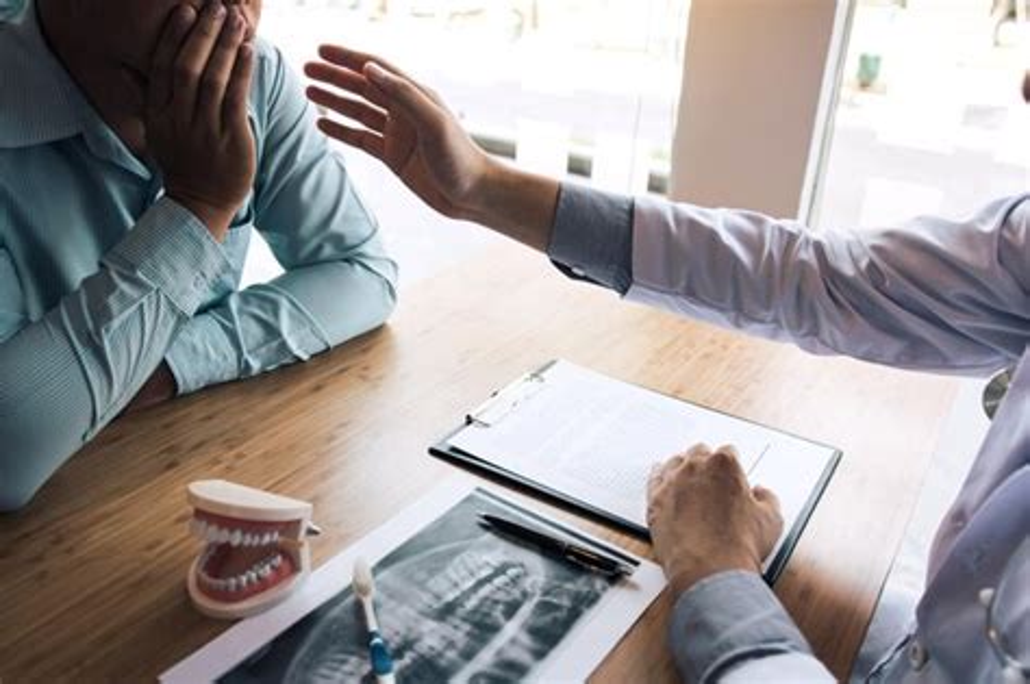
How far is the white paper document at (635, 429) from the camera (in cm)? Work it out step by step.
Opposite edges: (473, 409), (809, 517)
Actual size across the view: about 35.0 cm
Size in the image = sqrt((809 - 473)^2 + (517 - 409)^2) = 353 px
Focal length: about 850 px
Depth = focal length * actual size / size in the image = 850 * 35.0 / 353 = 84.3 cm
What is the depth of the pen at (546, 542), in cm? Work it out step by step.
Opposite edges: (483, 513), (629, 575)
Actual size across the view: about 12.6 cm
Size in the image = sqrt((629 - 483)^2 + (575 - 513)^2) = 159 px
Depth = focal length * actual size / size in the image = 850 * 12.6 / 159 = 67.4 cm
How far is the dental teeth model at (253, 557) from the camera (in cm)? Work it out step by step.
Opposite edges: (226, 479), (226, 619)
Actual size across the view: about 10.0 cm
Size in the image = 619 - 479 = 140 px
Depth = focal length * actual size / size in the image = 850 * 10.0 / 140 = 60.7 cm
